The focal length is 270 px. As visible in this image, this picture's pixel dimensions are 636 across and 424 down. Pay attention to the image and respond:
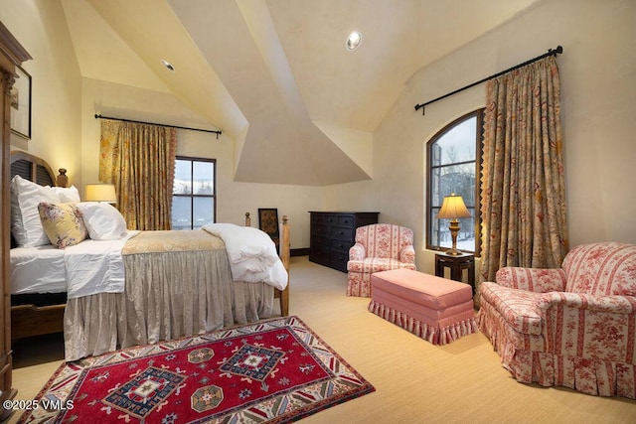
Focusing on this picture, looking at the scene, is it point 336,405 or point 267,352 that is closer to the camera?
point 336,405

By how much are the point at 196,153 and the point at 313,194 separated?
2567mm

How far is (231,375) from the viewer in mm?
1749

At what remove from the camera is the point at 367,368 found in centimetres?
186

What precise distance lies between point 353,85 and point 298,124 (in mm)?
1056

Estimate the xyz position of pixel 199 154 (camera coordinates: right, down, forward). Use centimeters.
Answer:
(-228, -111, 515)

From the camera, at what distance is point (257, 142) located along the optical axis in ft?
15.4

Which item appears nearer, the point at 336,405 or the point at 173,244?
the point at 336,405

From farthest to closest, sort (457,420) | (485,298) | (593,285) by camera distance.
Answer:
(485,298) > (593,285) > (457,420)

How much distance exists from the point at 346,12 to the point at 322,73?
0.75m

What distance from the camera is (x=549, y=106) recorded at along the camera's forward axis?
2.48 metres

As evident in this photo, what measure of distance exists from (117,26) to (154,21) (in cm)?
115

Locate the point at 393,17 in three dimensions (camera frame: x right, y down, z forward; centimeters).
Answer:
(88, -228, 314)

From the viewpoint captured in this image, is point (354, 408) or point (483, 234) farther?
point (483, 234)

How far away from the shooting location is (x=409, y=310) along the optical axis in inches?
95.7

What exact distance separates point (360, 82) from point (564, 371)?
3.70 metres

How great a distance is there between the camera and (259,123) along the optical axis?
438 cm

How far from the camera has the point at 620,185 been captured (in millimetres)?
2145

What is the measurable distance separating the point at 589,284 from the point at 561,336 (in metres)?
0.55

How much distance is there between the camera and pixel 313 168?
219 inches

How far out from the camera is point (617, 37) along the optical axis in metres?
2.15

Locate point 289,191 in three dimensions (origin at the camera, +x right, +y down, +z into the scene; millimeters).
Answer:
(-629, -464, 5949)

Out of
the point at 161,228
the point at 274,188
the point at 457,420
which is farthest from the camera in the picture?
the point at 274,188
